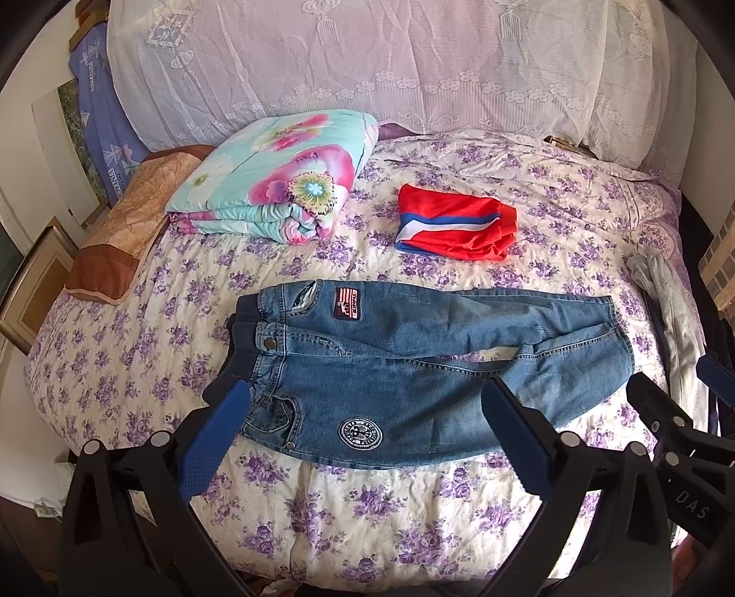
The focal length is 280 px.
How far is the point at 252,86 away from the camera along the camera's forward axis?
0.581 meters

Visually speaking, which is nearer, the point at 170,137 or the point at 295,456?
the point at 295,456

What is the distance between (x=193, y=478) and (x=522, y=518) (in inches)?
14.49

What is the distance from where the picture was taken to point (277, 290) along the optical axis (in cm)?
39.2

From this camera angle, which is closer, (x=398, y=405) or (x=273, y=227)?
(x=398, y=405)

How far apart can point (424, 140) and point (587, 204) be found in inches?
17.91

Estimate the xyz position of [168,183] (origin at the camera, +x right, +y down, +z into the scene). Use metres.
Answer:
(-0.561, -0.338, 0.610)

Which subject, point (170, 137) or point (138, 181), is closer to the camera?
point (138, 181)

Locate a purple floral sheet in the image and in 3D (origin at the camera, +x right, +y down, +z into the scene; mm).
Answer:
(367, 514), at (4, 250, 262)

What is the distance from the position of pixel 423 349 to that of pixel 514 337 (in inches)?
5.57

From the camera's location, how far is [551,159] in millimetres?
520

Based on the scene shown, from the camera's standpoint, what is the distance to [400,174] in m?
0.623

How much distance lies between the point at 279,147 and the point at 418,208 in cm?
33.9

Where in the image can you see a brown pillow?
(120,234)

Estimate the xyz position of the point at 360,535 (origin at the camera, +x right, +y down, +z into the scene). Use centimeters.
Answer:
(-0.4, 27.3, 24.5)

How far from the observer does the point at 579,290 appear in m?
0.416

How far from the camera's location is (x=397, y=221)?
540mm

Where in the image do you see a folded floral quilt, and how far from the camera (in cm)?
(275,174), 47.5 cm

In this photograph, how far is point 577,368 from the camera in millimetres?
326

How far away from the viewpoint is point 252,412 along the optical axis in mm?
298
